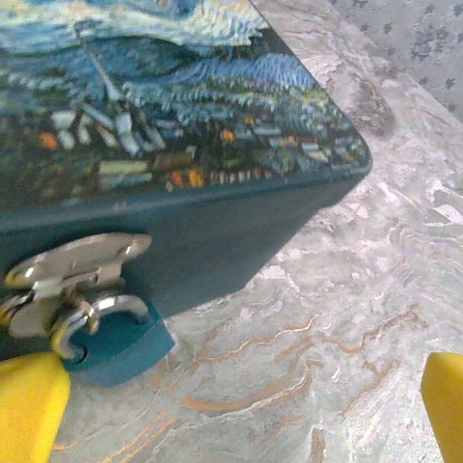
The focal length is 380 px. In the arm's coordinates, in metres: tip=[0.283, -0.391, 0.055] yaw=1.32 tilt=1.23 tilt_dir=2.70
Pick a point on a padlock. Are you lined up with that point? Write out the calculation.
Padlock: at (119, 340)
Where the gripper would land if it went straight down: (189, 414)
Gap right in the image ~ -0.030 m
Gap up in the image ~ 0.004 m
Image right, in the arm's axes = (cos(yaw), sin(yaw)) = (cos(1.32), sin(1.32)) = (0.248, 0.969)
Image up, in the arm's axes = (-sin(yaw), cos(yaw)) = (-0.969, 0.248)
Move = gap right * image right + gap up * image up = -0.030 * (0.248, 0.969) + 0.004 * (-0.969, 0.248) = (-0.011, -0.028) m
Goal = tip + move = (0.283, -0.391) + (-0.011, -0.028) = (0.272, -0.419) m
Length of the move = sqrt((-0.011)**2 + (-0.028)**2) = 0.030 m
Lined up (within 0.02 m)? 0.030 >= 0.02, so no
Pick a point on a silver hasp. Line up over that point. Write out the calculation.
Silver hasp: at (70, 274)
Where the gripper would land if it went straight down: (189, 414)
Gap right in the image ~ -0.045 m
Gap up in the image ~ 0.001 m
Image right, in the arm's axes = (cos(yaw), sin(yaw)) = (cos(1.32), sin(1.32)) = (0.248, 0.969)
Image up, in the arm's axes = (-sin(yaw), cos(yaw)) = (-0.969, 0.248)
Move = gap right * image right + gap up * image up = -0.045 * (0.248, 0.969) + 0.001 * (-0.969, 0.248) = (-0.012, -0.043) m
Goal = tip + move = (0.283, -0.391) + (-0.012, -0.043) = (0.271, -0.434) m
Length of the move = sqrt((-0.012)**2 + (-0.043)**2) = 0.045 m
Lined up before moving (within 0.02 m)? 0.045 >= 0.02, so no
